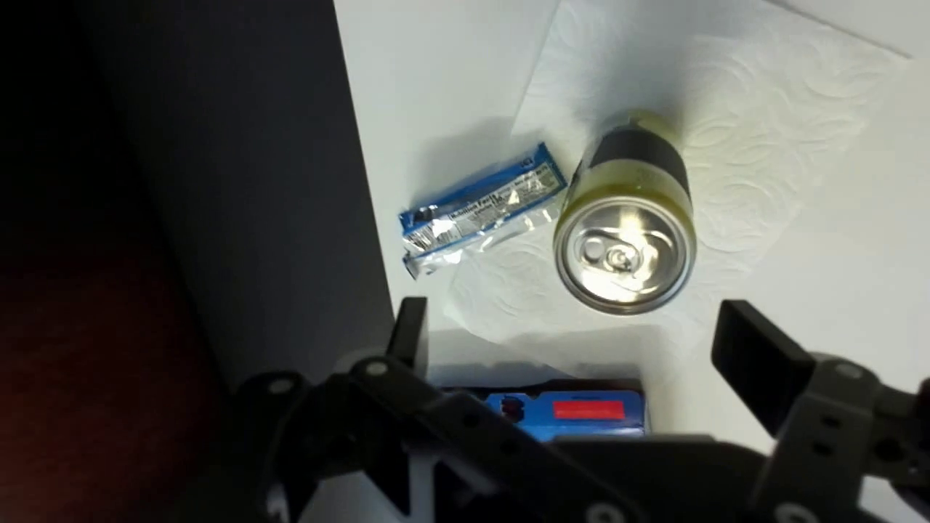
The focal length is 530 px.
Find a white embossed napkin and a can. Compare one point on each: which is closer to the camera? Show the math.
White embossed napkin: pixel (769, 138), depth ~ 30.8 cm
Can: pixel (632, 211), depth ~ 20.4 cm
Compare the depths: 20.4 < 30.8
Answer: can
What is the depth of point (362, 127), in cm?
37.8
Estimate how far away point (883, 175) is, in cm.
30.1
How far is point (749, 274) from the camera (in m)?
0.349
